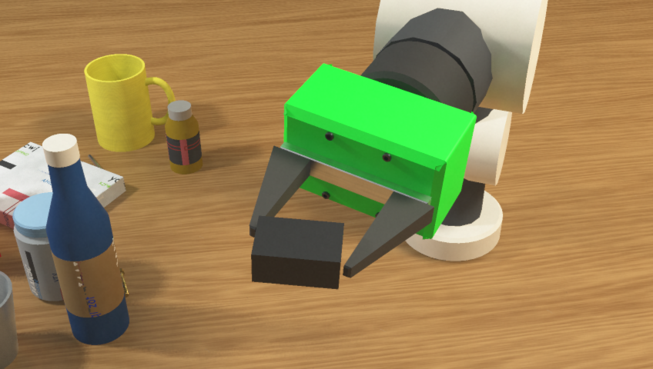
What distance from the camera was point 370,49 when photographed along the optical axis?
55.20 inches

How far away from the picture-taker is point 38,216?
2.838ft

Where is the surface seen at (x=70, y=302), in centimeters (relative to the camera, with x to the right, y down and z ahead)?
(-25.6, 11.8, 83.3)

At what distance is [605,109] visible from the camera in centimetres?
124.2

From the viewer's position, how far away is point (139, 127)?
114.3cm

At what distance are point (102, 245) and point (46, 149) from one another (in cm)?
11.3

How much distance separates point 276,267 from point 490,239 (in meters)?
0.60

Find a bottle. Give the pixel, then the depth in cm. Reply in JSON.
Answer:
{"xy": [83, 248], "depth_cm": 78.8}

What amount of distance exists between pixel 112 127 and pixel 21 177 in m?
0.14

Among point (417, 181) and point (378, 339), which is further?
point (378, 339)

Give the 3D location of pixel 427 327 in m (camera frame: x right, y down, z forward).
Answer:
(0.107, 0.151, 0.882)

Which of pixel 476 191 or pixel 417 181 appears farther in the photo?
pixel 476 191

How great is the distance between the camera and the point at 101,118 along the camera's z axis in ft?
3.70

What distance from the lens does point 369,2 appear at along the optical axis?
155.7 centimetres

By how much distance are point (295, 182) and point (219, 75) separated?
2.987 feet

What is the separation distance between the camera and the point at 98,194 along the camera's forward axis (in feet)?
3.40

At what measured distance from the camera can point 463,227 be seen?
0.96 meters

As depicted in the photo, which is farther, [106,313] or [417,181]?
[106,313]
